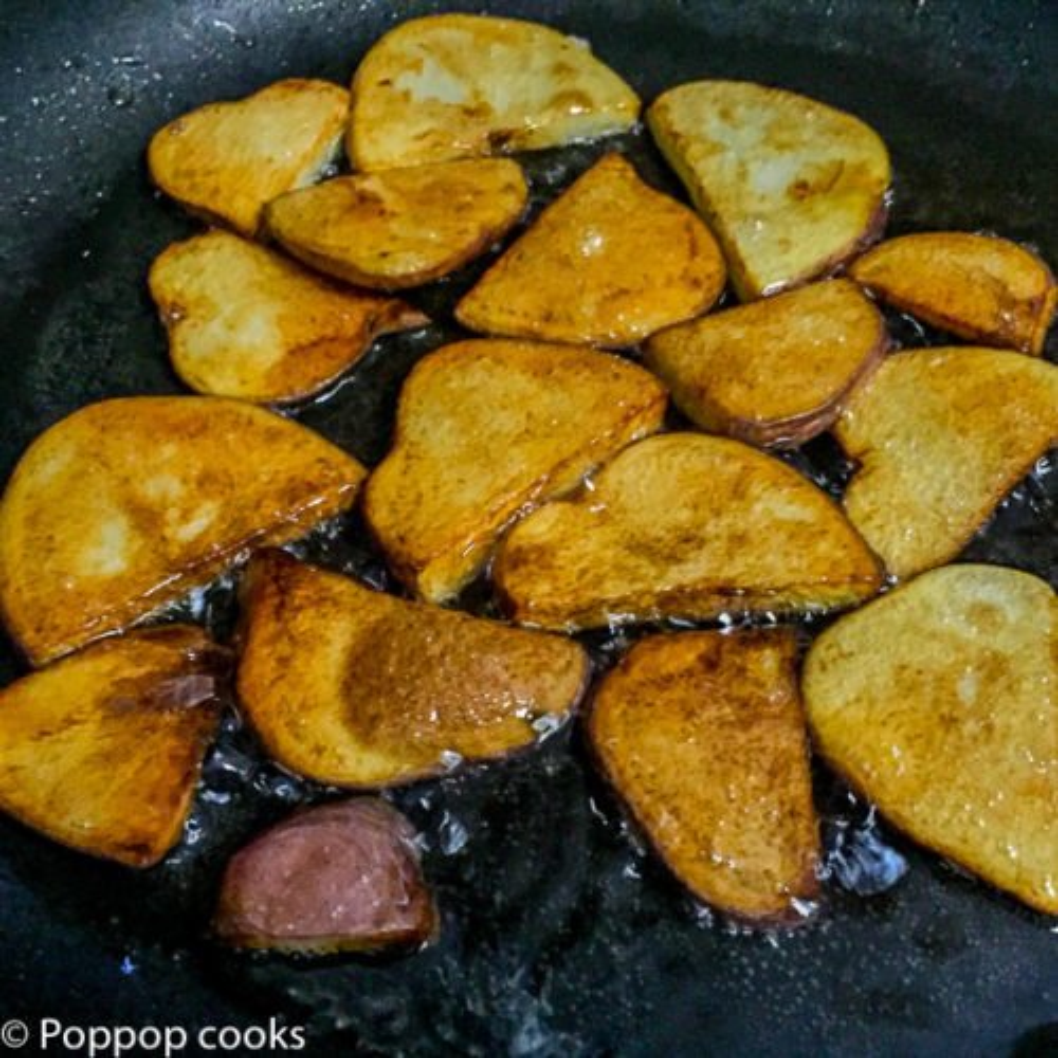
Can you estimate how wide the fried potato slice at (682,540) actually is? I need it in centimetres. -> For the fried potato slice at (682,540), the width is 2.9 centimeters.
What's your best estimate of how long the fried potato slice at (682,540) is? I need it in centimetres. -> End to end, the fried potato slice at (682,540) spans about 5.7 centimeters.
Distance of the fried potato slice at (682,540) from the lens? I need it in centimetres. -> The fried potato slice at (682,540) is at a depth of 36.3 centimeters.
